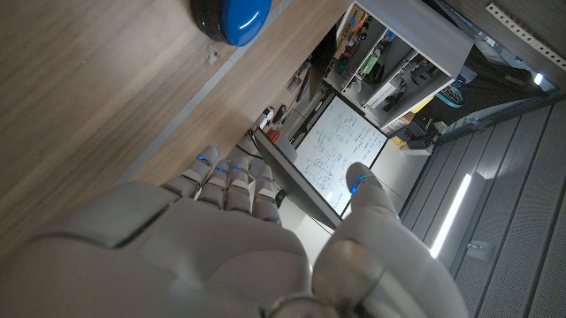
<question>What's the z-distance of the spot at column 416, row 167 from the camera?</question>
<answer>Roughly 238.0 centimetres.</answer>
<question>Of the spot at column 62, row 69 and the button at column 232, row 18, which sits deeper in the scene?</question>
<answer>The button at column 232, row 18.</answer>
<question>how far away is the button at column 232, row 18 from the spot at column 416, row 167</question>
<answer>Roughly 280.3 centimetres.</answer>
